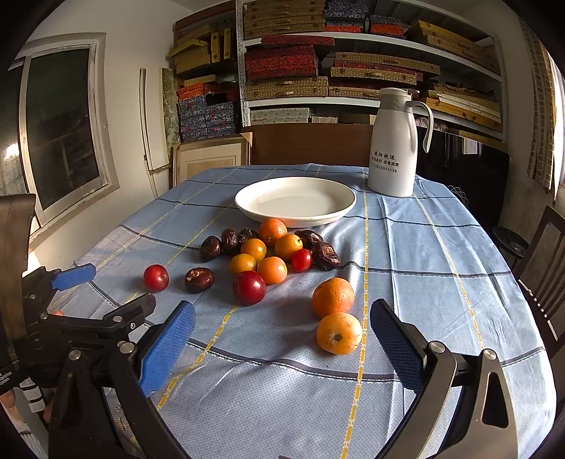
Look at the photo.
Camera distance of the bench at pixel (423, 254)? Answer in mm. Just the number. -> 308
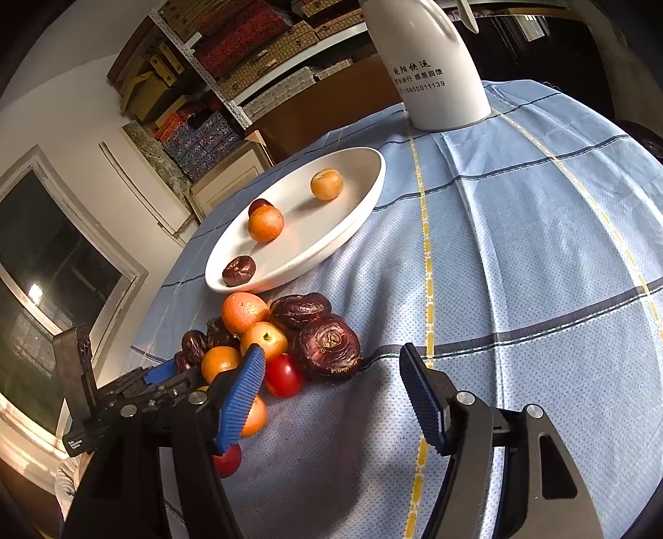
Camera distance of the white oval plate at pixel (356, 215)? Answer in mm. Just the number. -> 196
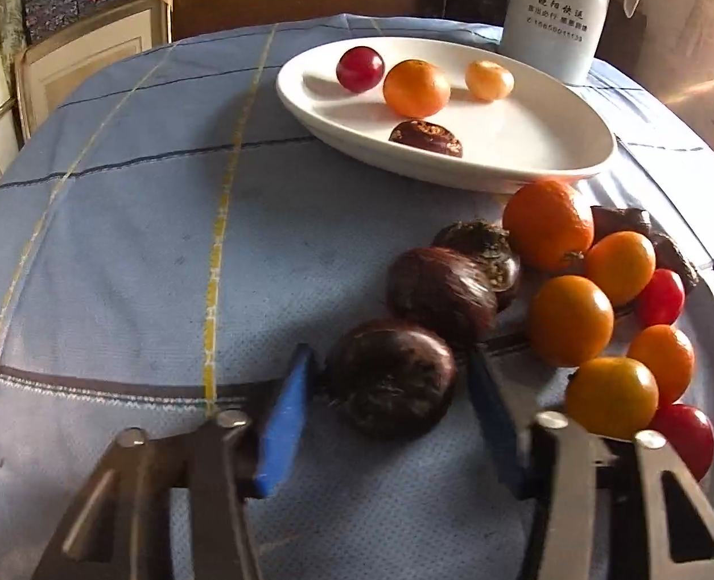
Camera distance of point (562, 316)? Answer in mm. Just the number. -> 112
